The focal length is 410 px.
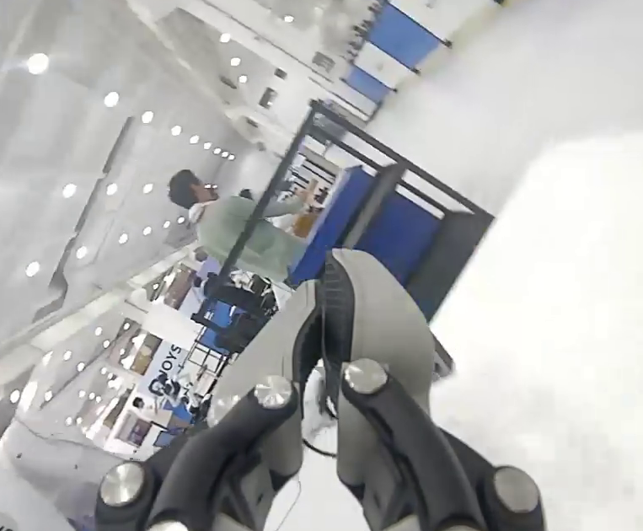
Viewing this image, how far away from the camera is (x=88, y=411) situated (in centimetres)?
560.5

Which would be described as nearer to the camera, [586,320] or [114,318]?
[586,320]

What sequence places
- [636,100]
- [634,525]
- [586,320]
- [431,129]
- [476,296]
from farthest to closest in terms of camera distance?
[431,129] → [636,100] → [476,296] → [586,320] → [634,525]

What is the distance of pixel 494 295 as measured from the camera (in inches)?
25.67

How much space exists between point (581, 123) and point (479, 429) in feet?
6.592

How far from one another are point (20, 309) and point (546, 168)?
6.544 metres

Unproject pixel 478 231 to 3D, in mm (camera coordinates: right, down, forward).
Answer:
(567, -113, 1432)

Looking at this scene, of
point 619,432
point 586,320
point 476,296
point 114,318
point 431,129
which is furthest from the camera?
point 114,318

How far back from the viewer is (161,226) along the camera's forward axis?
7.130 m

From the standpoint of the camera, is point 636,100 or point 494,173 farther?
point 494,173

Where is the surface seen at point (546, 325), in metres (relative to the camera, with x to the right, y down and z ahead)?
(0.294, 0.079, 0.516)

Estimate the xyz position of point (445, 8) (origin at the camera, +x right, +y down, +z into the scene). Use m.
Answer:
(1.433, -2.881, 4.614)

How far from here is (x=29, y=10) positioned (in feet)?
11.976

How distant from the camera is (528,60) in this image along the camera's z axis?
9.698ft

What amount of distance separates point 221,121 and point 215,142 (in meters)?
0.369

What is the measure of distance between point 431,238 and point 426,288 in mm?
261

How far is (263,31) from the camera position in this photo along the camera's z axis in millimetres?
5577

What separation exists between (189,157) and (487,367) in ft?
23.288

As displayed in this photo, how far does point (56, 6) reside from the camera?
12.640 feet

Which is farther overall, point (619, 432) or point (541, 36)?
point (541, 36)

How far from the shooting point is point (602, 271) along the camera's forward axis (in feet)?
1.584

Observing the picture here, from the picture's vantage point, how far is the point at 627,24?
2.013 meters

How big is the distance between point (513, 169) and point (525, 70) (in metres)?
1.078
